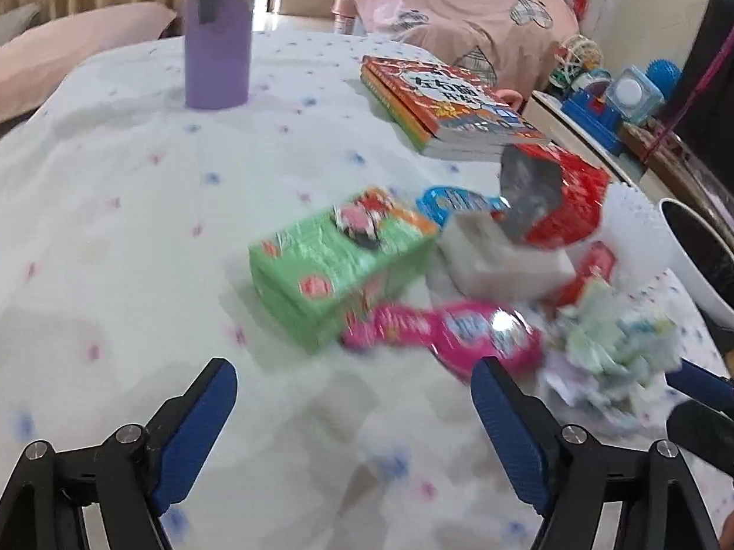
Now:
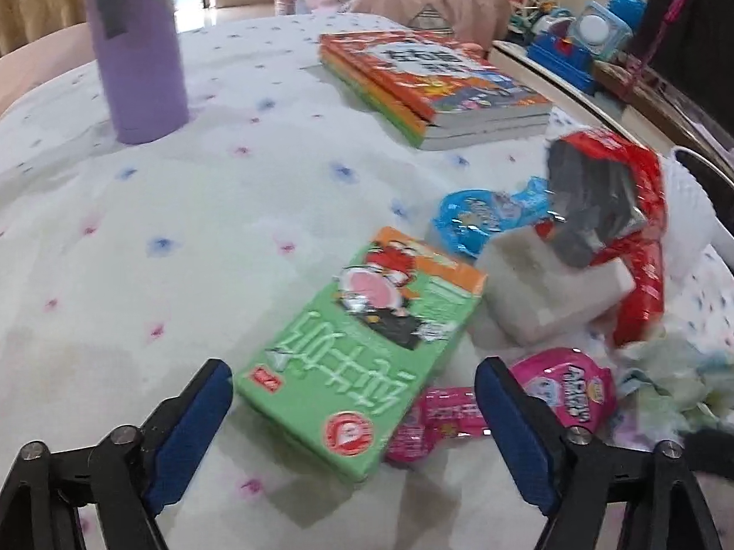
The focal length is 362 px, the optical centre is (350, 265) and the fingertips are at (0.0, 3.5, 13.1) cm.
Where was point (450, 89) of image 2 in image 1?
[458, 114]
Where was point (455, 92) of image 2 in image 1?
[460, 117]
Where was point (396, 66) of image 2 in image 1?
[418, 90]
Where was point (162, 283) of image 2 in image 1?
[209, 203]
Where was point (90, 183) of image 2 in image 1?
[159, 129]
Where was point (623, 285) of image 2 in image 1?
[563, 269]
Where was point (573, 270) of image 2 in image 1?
[514, 244]
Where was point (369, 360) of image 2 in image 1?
[343, 254]
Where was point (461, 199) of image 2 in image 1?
[442, 191]
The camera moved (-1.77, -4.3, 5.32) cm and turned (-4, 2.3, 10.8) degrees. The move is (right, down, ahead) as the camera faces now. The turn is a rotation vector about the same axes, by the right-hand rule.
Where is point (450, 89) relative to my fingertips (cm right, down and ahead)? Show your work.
Match in image 1: (458, 114)
Lens distortion: too large to triangulate
Depth by eye ≈ 24.2 cm
Right of the camera ≈ 7.5 cm
Down from the camera ≈ -13.2 cm
Offset = (right, down, depth) − fingertips = (7.5, -13.2, 24.2) − (0.0, 3.5, 13.1) = (7.5, -16.7, 11.1) cm
Between the fingers? no
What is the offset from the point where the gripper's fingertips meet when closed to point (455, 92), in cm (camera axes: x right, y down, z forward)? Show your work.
Match in image 1: (460, 117)
Lens distortion: large, but it mostly cancels out here
Without the rotation = (460, 117) rotated by (4, -2.3, -10.8) degrees = (415, 71)
Parallax in x = 415 − 455 = -40 px
Pixels from centre = 415 − 350 = 65 px
Depth = (focal length × move right − pixels from centre × move ahead) / parallax = (362 × (-1.77) − 65 × 5.32) / (-40) = (-640.74 − 345.8) / (-40) = -986.54 / (-40) = 24.7 cm
Right of the camera ≈ 8.0 cm
Down from the camera ≈ -13.2 cm
Offset = (right, down, depth) − fingertips = (8.0, -13.2, 24.7) − (0.0, 3.5, 13.1) = (8.0, -16.7, 11.6) cm
Between the fingers? no
